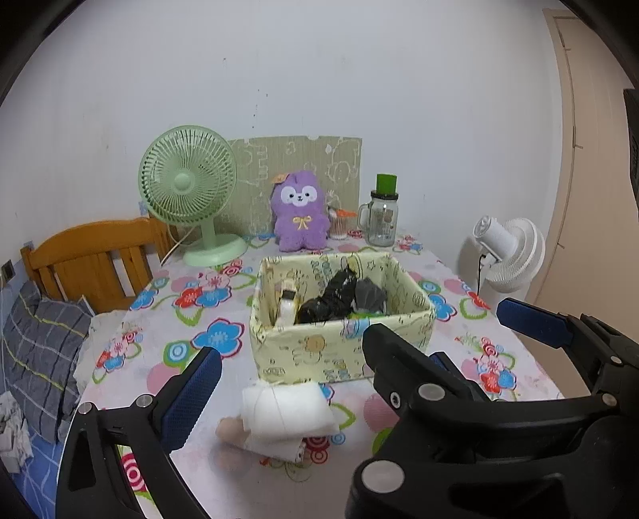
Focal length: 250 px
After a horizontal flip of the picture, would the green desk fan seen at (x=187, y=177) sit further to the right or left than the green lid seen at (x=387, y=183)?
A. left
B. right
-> B. right
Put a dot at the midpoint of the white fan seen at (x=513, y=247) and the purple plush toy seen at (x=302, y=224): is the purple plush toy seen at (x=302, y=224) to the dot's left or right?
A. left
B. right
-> A. left
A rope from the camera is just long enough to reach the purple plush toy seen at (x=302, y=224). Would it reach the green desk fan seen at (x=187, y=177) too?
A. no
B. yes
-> B. yes
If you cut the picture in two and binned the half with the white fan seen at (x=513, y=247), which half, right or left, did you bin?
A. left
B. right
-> B. right
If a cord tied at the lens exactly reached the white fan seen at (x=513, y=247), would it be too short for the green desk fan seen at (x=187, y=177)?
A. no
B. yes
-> A. no
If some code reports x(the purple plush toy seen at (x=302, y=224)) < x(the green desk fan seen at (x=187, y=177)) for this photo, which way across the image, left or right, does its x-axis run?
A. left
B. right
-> A. left
